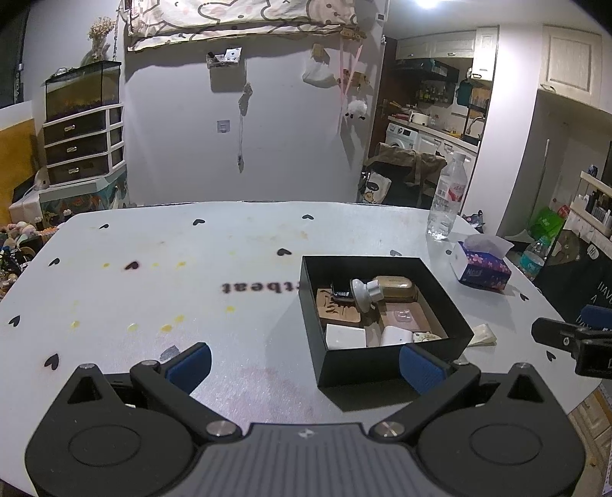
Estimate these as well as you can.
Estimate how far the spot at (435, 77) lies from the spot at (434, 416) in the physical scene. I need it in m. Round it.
3.42 metres
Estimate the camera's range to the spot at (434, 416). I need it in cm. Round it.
6 centimetres
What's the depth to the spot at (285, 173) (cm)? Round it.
124 centimetres
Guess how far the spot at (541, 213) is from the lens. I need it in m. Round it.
1.48 metres
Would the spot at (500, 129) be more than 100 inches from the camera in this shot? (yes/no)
no
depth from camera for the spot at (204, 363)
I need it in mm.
128 millimetres
